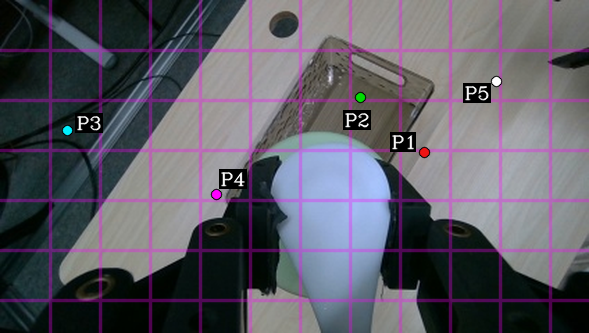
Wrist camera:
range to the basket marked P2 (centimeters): 45.6
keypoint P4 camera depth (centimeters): 46.9
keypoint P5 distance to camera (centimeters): 43.1
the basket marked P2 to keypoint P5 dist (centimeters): 19.4
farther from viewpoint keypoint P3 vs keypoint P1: keypoint P3
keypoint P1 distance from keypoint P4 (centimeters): 31.6
